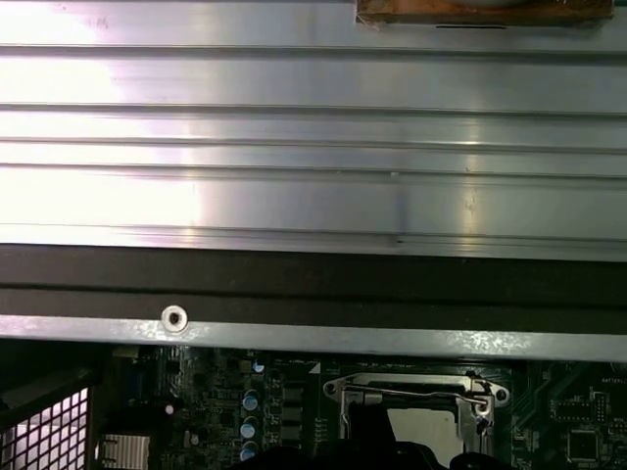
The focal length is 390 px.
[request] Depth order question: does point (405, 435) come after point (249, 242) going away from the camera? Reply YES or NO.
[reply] NO.
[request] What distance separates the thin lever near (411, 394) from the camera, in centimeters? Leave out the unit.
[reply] 21.3
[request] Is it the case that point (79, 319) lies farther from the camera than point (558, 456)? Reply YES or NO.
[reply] NO.
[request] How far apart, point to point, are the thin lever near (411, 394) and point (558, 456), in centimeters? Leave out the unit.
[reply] 8.8
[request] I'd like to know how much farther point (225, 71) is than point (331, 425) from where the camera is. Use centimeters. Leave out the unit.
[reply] 3.4
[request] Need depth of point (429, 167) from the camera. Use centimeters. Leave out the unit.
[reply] 25.2
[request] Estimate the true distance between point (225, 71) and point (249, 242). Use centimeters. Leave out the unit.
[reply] 11.1
